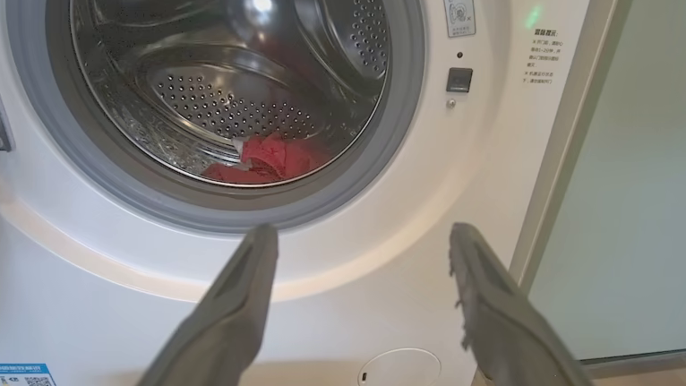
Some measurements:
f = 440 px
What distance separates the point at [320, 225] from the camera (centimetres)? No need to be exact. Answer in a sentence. The point at [320, 225] has a depth from the camera of 48 cm.
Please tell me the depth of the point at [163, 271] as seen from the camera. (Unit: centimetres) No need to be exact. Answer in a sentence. The estimated depth of the point at [163, 271] from the camera is 49 cm.
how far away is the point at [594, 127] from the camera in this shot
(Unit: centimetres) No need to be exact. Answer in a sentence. The point at [594, 127] lies at roughly 42 cm from the camera.
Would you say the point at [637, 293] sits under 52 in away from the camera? yes
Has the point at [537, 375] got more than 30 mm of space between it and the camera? yes
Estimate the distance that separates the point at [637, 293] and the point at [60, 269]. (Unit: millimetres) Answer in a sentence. The segment joining the point at [637, 293] and the point at [60, 269] has a length of 696 mm.
